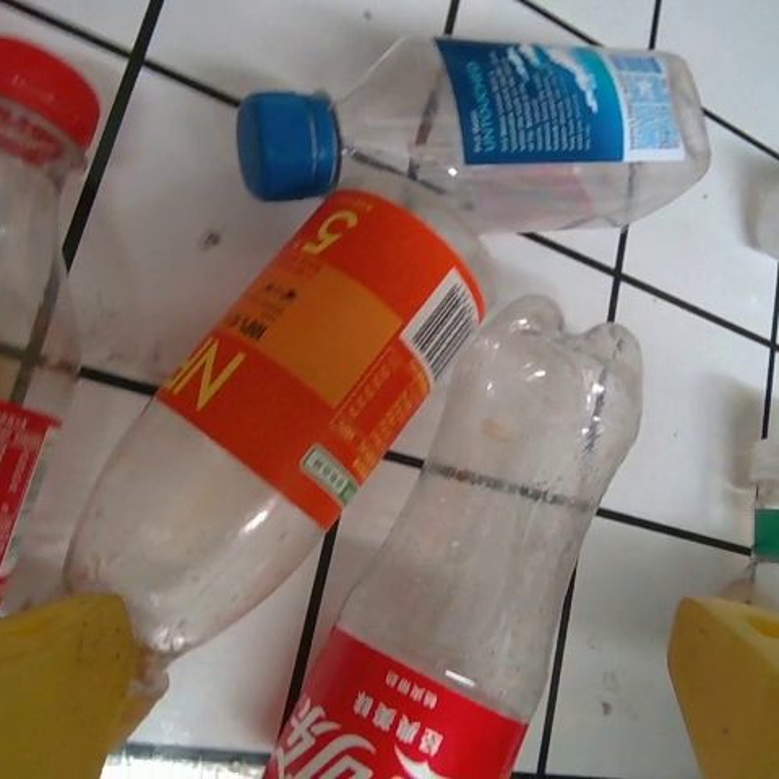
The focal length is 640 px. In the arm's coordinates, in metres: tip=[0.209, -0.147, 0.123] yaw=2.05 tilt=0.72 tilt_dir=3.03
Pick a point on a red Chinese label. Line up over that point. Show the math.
Red Chinese label: pixel (370, 718)
Going straight down, the gripper lands at: (276, 567)
Error right in the picture ~ 0.023 m
Error up in the picture ~ -0.038 m
Picture right, in the arm's axes = (cos(yaw), sin(yaw)) = (cos(2.05), sin(2.05)) = (-0.461, 0.887)
Picture up, in the arm's axes = (-sin(yaw), cos(yaw)) = (-0.887, -0.461)
Move = error right * picture right + error up * picture up = 0.023 * (-0.461, 0.887) + (-0.038) * (-0.887, -0.461) = (0.023, 0.038) m
Target = tip + move = (0.209, -0.147) + (0.023, 0.038) = (0.232, -0.109) m
Distance to move = sqrt(0.023**2 + 0.038**2) = 0.044 m
Lined up already (within 0.02 m)? 0.044 >= 0.02, so no
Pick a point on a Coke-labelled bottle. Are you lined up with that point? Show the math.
Coke-labelled bottle: pixel (429, 677)
Going straight down, the gripper lands at: (276, 567)
Error right in the picture ~ 0.036 m
Error up in the picture ~ -0.028 m
Picture right, in the arm's axes = (cos(yaw), sin(yaw)) = (cos(2.05), sin(2.05)) = (-0.461, 0.887)
Picture up, in the arm's axes = (-sin(yaw), cos(yaw)) = (-0.887, -0.461)
Move = error right * picture right + error up * picture up = 0.036 * (-0.461, 0.887) + (-0.028) * (-0.887, -0.461) = (0.008, 0.045) m
Target = tip + move = (0.209, -0.147) + (0.008, 0.045) = (0.217, -0.102) m
Distance to move = sqrt(0.008**2 + 0.045**2) = 0.046 m
Lined up (within 0.02 m)? 0.046 >= 0.02, so no
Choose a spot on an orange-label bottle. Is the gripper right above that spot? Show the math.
Orange-label bottle: pixel (309, 377)
Going straight down, the gripper lands at: (276, 567)
Error right in the picture ~ 0.004 m
Error up in the picture ~ 0.044 m
Picture right, in the arm's axes = (cos(yaw), sin(yaw)) = (cos(2.05), sin(2.05)) = (-0.461, 0.887)
Picture up, in the arm's axes = (-sin(yaw), cos(yaw)) = (-0.887, -0.461)
Move = error right * picture right + error up * picture up = 0.004 * (-0.461, 0.887) + 0.044 * (-0.887, -0.461) = (-0.041, -0.017) m
Target = tip + move = (0.209, -0.147) + (-0.041, -0.017) = (0.168, -0.164) m
Distance to move = sqrt((-0.041)**2 + (-0.017)**2) = 0.044 m
Lined up (within 0.02 m)? 0.044 >= 0.02, so no
